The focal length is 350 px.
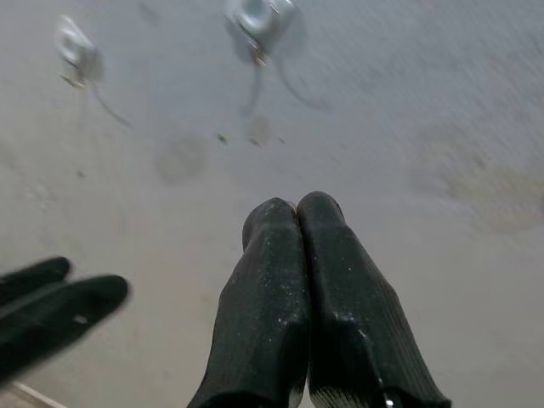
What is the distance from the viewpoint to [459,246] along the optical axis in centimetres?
26.6

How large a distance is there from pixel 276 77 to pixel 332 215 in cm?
21.5

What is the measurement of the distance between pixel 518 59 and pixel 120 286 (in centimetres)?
25.9

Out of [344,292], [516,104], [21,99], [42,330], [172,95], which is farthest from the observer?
[21,99]

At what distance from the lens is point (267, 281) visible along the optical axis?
0.199ft

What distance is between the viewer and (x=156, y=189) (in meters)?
0.393

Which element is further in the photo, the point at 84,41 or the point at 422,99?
the point at 84,41

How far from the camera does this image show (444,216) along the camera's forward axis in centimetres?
26.1

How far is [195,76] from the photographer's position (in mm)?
307

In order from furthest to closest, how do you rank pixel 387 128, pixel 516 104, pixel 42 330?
pixel 387 128, pixel 516 104, pixel 42 330

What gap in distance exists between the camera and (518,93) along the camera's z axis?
0.210 metres

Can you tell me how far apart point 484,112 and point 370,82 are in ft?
0.249

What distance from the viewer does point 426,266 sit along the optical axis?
285 mm

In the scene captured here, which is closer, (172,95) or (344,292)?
(344,292)

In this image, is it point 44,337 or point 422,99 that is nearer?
point 44,337

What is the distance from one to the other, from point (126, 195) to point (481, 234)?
377mm

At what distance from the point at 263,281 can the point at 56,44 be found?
42.8 cm

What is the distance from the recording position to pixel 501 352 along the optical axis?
0.289 metres

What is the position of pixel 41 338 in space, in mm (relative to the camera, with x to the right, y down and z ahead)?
(-98, 57, 145)

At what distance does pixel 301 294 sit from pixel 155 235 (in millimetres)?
398

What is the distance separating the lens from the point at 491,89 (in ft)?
0.704

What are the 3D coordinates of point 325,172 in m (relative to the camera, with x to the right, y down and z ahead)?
(0.044, -0.026, 0.290)

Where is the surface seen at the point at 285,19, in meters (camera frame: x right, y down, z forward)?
(0.009, -0.134, 0.250)
